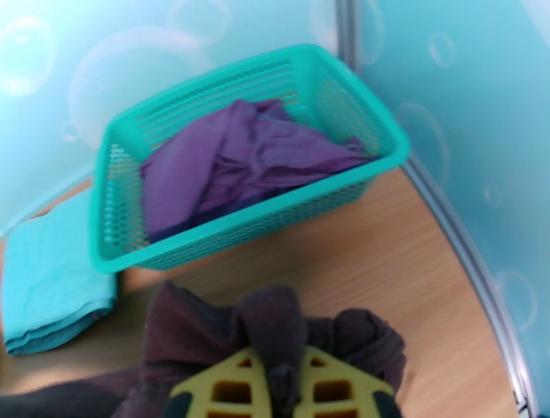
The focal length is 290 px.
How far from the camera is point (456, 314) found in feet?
0.872

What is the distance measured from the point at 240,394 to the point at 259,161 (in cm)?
23.4

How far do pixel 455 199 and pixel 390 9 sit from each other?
0.299 m

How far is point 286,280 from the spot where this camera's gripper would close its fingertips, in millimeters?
228

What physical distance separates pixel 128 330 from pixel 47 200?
0.423 meters

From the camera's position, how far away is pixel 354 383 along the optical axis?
6.7 centimetres

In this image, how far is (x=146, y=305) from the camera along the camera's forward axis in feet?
1.059

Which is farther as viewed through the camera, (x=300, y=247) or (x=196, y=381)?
(x=300, y=247)

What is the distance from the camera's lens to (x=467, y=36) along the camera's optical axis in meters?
0.217

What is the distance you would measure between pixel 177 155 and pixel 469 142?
1.238ft

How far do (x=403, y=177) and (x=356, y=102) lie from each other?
0.121 metres

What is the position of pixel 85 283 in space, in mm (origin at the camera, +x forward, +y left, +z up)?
(307, 263, -88)

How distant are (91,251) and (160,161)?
0.165 metres

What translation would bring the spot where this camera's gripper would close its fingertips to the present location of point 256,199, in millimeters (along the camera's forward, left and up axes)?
(222, 31, 67)

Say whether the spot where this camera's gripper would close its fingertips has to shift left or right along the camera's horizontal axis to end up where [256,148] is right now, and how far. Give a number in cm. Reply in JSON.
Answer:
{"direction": "left", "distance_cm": 3.1}

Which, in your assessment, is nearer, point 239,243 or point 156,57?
point 239,243

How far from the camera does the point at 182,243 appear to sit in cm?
24.0

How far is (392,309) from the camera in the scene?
28.3cm

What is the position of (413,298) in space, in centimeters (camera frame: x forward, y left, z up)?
(28.5, -14.2, -8.9)

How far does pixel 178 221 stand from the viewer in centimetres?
32.9

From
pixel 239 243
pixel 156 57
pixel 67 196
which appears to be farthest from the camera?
pixel 67 196

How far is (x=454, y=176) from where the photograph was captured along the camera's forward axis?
35.7cm

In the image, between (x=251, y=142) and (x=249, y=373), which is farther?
(x=251, y=142)

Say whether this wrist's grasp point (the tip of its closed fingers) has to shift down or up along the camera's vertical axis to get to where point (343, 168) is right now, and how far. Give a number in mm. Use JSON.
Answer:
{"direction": "up", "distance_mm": 96}

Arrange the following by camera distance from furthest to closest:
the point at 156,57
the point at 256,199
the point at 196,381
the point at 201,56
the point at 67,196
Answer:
the point at 67,196 > the point at 201,56 > the point at 156,57 > the point at 256,199 > the point at 196,381

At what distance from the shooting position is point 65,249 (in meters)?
0.351

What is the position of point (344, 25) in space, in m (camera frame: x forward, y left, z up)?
(0.414, -0.107, 0.335)
